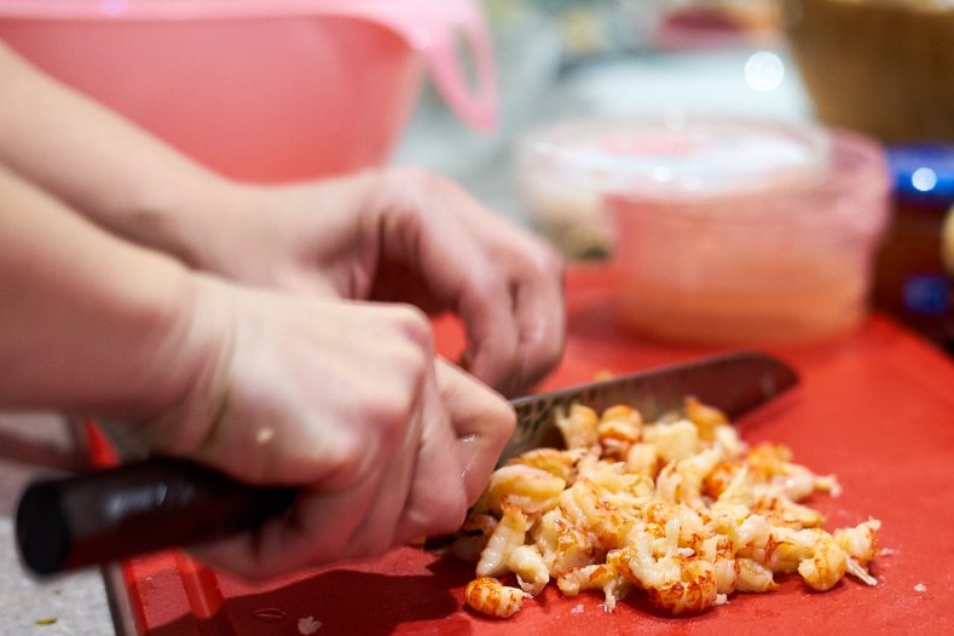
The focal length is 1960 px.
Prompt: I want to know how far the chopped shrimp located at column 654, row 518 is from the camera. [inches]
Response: Roughly 29 inches

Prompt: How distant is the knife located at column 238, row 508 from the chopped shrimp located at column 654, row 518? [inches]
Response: Roughly 7 inches

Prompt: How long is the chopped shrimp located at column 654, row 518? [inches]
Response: Roughly 6 inches

